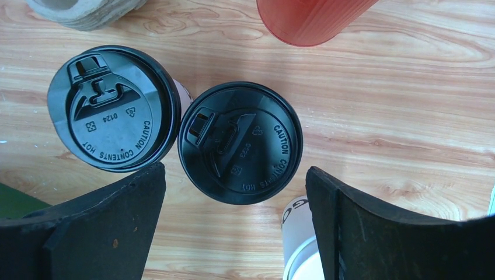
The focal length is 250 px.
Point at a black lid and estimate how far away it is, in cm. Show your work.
Pixel: (239, 140)
Endpoints: (225, 202), (255, 83)
Size in the image = sqrt((255 - 225)^2 + (202 - 83)^2) = 123 px
Real size ≈ 8.5 cm
Distance = focal length * real size / size in the image = 250 * 8.5 / 123 = 17.3 cm
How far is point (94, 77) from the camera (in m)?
0.162
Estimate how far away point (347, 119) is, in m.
0.285
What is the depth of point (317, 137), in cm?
28.8
